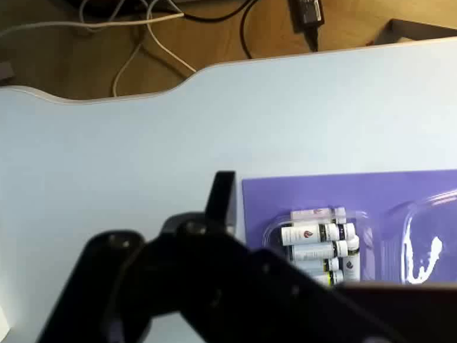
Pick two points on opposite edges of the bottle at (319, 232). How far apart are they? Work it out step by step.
Real span ≈ 10.3 cm
Edges: (281, 236), (354, 229)
Span in the image = √((354 - 281)² + (236 - 229)²) = 73 px
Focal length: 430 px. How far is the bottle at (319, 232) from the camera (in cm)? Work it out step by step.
Depth = focal length × real span / span in the image = 430 × 10.3 / 73 = 60.7 cm
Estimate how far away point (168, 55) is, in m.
1.269
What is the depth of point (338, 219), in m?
0.583
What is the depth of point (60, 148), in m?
0.582
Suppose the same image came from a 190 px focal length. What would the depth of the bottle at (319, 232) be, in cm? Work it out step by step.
Depth = focal length × real span / span in the image = 190 × 10.3 / 73 = 26.8 cm
